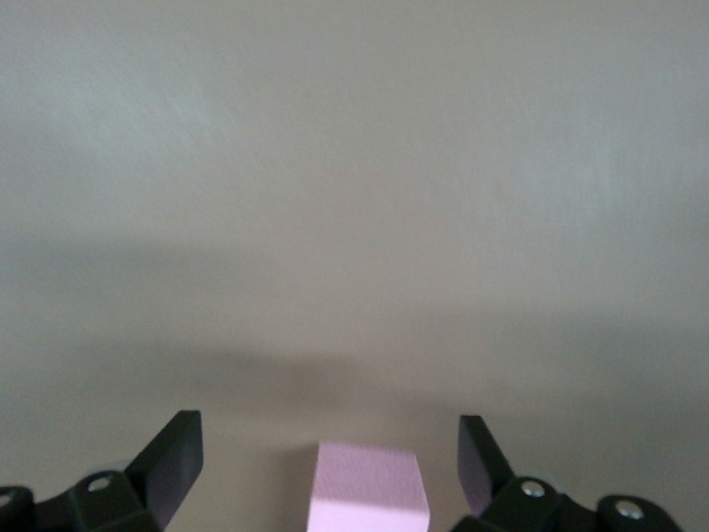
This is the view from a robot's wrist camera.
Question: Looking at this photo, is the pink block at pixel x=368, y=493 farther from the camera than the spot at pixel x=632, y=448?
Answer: No.

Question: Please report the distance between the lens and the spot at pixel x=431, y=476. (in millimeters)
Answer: 270

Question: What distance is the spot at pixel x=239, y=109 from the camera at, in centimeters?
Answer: 24.9

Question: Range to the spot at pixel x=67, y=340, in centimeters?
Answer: 26.5

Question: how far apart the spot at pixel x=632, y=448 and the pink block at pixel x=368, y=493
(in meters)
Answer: 0.170

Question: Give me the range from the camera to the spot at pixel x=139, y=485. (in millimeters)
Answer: 112

